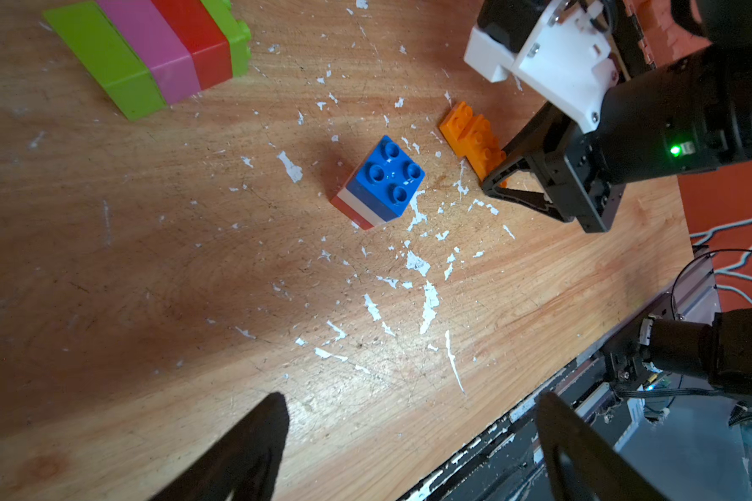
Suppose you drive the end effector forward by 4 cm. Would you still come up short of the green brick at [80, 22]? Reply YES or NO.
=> YES
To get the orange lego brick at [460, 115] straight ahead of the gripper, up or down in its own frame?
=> up
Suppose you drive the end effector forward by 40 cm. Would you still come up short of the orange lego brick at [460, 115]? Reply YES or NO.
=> NO
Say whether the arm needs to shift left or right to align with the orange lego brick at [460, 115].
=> right
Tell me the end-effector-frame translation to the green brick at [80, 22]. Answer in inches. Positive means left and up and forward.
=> (5.5, 4.4, 3.3)
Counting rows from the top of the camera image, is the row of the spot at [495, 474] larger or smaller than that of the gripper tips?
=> larger
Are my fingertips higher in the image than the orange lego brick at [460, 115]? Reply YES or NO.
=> NO
